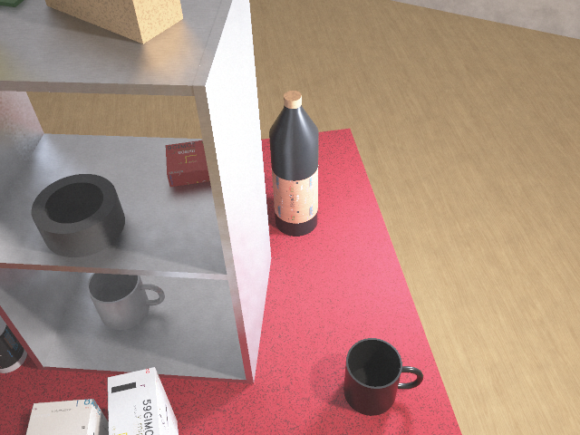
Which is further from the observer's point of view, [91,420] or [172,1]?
[91,420]

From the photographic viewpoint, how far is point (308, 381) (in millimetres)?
956

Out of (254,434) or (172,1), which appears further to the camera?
(254,434)

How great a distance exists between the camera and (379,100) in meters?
2.651

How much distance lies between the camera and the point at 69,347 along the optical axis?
1000 mm

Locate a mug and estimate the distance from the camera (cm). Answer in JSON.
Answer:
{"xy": [123, 308], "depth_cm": 97.9}

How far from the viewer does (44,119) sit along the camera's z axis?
2629mm

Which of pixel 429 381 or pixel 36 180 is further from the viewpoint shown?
pixel 429 381

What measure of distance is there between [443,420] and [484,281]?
3.701 feet

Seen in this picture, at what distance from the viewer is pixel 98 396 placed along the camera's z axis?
3.115 ft

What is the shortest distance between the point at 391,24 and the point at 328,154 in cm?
202.4

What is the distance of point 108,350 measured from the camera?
994 millimetres

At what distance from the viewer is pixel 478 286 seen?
1935mm

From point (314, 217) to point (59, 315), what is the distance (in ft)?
1.659

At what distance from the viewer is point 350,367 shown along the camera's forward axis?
3.061ft

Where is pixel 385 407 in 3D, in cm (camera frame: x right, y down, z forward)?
(14.9, 29.6, 90.3)

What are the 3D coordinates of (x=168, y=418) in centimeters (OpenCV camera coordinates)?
(-17.3, 28.5, 82.1)

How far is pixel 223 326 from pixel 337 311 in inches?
8.13
